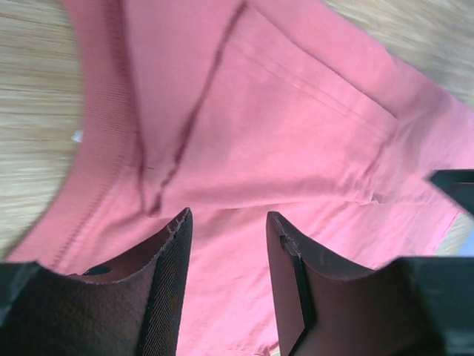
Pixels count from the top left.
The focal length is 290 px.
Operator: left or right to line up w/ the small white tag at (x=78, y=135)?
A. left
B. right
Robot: A
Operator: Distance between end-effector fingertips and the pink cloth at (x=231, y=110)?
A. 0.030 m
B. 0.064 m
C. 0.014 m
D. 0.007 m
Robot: B
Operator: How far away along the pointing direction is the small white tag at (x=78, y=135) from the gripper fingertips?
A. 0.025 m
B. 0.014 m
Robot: A
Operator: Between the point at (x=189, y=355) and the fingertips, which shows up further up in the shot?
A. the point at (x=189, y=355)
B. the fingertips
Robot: B
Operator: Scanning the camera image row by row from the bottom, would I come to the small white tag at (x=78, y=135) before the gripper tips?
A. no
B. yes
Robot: A
